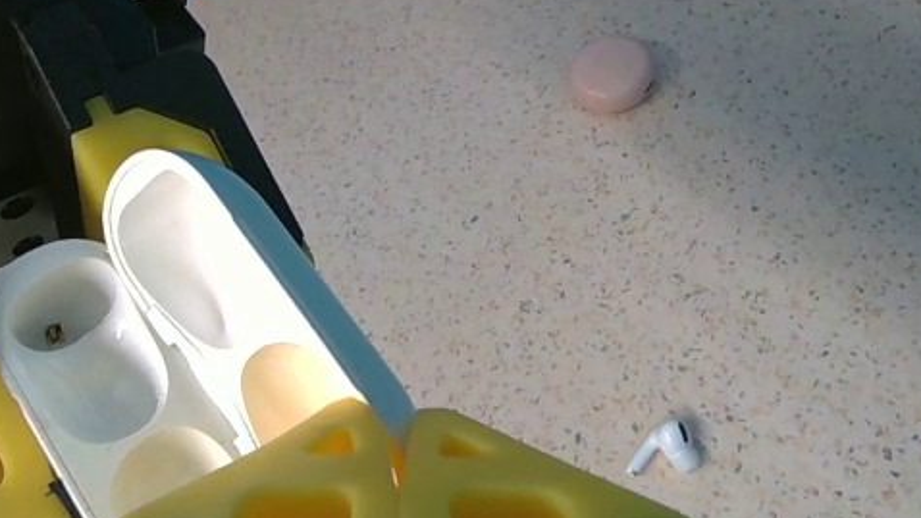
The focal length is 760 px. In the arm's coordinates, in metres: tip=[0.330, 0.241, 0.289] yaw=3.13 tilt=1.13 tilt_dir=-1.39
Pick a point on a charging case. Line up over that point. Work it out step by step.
Charging case: pixel (89, 362)
Where the gripper would land: (401, 447)
Offset right in the picture ≈ -0.039 m
Offset up in the picture ≈ 0.013 m
Picture right, in the arm's axes = (cos(yaw), sin(yaw)) = (cos(3.13), sin(3.13)) = (-1.000, 0.012)
Picture up, in the arm's axes = (-sin(yaw), cos(yaw)) = (-0.012, -1.000)
Move = offset right * picture right + offset up * picture up = -0.039 * (-1.000, 0.012) + 0.013 * (-0.012, -1.000) = (0.039, -0.013) m
New position = tip + move = (0.330, 0.241) + (0.039, -0.013) = (0.369, 0.228) m
Length of the move = sqrt(0.039^2 + (-0.013)^2) = 0.041 m
Lined up to begin with (within 0.02 m)? 0.041 >= 0.02, so no
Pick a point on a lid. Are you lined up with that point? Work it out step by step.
Lid: pixel (185, 247)
Where the gripper would land: (401, 447)
Offset right in the picture ≈ -0.024 m
Offset up in the picture ≈ 0.026 m
Picture right, in the arm's axes = (cos(yaw), sin(yaw)) = (cos(3.13), sin(3.13)) = (-1.000, 0.012)
Picture up, in the arm's axes = (-sin(yaw), cos(yaw)) = (-0.012, -1.000)
Move = offset right * picture right + offset up * picture up = -0.024 * (-1.000, 0.012) + 0.026 * (-0.012, -1.000) = (0.024, -0.026) m
New position = tip + move = (0.330, 0.241) + (0.024, -0.026) = (0.354, 0.215) m
Length of the move = sqrt(0.024^2 + (-0.026)^2) = 0.035 m
Lined up (within 0.02 m)? 0.035 >= 0.02, so no
